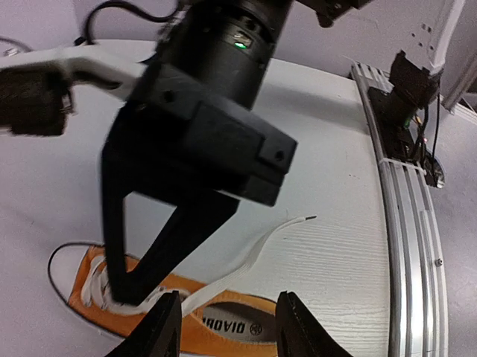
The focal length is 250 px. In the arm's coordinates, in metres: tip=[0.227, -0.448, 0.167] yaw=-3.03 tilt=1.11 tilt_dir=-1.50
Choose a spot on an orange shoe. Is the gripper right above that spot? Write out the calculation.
Orange shoe: at (234, 325)
Going straight down, the gripper lands at: (218, 325)
Offset right in the image ≈ 0.014 m
Offset up in the image ≈ 0.000 m
Image right, in the arm's axes = (cos(yaw), sin(yaw)) = (cos(-3.03), sin(-3.03)) = (-0.994, -0.111)
Image up, in the arm's axes = (-sin(yaw), cos(yaw)) = (0.111, -0.994)
Move = offset right * image right + offset up * image up = 0.014 * (-0.994, -0.111) + 0.000 * (0.111, -0.994) = (-0.014, -0.002) m
Goal = tip + move = (0.227, -0.448) + (-0.014, -0.002) = (0.213, -0.450) m
Length of the move = sqrt((-0.014)^2 + (-0.002)^2) = 0.014 m
Lined up (within 0.02 m)? 0.014 < 0.02, so yes
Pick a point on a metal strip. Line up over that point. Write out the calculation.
Metal strip: at (419, 329)
Going straight down, the gripper lands at: (218, 325)
Offset right in the image ≈ 0.239 m
Offset up in the image ≈ -0.036 m
Image right, in the arm's axes = (cos(yaw), sin(yaw)) = (cos(-3.03), sin(-3.03)) = (-0.994, -0.111)
Image up, in the arm's axes = (-sin(yaw), cos(yaw)) = (0.111, -0.994)
Move = offset right * image right + offset up * image up = 0.239 * (-0.994, -0.111) + (-0.036) * (0.111, -0.994) = (-0.242, 0.009) m
Goal = tip + move = (0.227, -0.448) + (-0.242, 0.009) = (-0.015, -0.439) m
Length of the move = sqrt((-0.242)^2 + 0.009^2) = 0.242 m
Lined up to begin with (within 0.02 m)? 0.242 >= 0.02, so no
